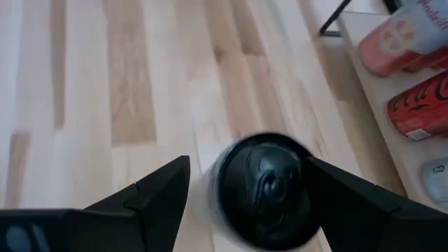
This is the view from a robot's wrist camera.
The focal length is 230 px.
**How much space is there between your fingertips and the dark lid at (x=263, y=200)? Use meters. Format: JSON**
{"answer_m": 0.018}

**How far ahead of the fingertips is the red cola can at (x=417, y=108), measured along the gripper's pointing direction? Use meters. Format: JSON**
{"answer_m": 0.155}

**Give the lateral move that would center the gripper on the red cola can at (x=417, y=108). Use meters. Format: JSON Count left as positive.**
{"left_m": -0.209}

